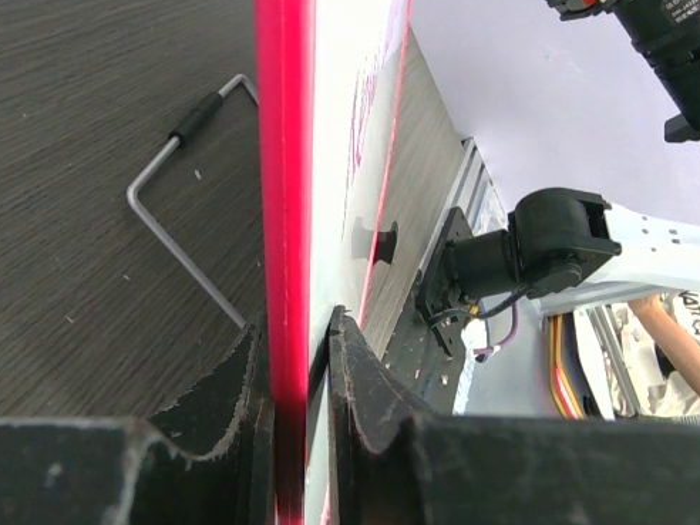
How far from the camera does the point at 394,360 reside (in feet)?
1.443

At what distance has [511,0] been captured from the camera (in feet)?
2.336

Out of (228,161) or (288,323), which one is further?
(228,161)

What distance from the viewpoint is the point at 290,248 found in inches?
3.21

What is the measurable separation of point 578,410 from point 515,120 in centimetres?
43.1

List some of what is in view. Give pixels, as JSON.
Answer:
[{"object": "bent metal wire", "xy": [134, 189]}]

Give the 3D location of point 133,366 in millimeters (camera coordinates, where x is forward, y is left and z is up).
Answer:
(235, 94, -45)

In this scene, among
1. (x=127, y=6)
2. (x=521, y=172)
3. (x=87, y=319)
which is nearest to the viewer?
(x=87, y=319)

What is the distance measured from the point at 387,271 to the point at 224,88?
0.676 ft

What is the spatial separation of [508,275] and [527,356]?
0.284 metres

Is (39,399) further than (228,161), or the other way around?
(228,161)

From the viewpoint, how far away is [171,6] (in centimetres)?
32.1

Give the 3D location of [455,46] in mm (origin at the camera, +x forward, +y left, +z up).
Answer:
(757, -142, 291)

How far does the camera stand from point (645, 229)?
0.514 metres

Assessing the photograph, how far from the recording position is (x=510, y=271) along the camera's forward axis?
536 mm

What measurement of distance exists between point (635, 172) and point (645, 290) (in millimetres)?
163

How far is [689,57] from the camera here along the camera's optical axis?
0.344 m

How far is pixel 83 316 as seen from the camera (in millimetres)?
221
